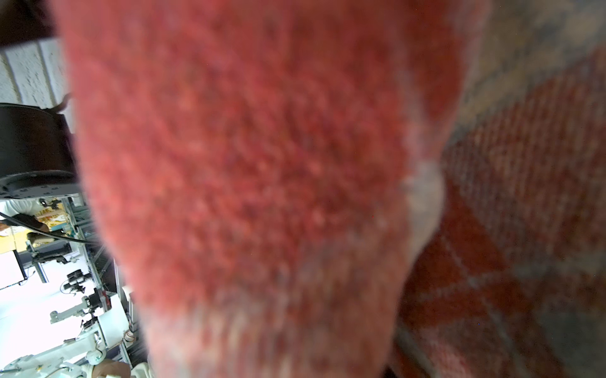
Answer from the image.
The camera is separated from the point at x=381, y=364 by 60 mm.
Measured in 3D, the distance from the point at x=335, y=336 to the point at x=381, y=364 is 15 mm.
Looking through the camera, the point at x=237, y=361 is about 61 mm away.
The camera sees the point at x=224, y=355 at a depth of 61 mm.
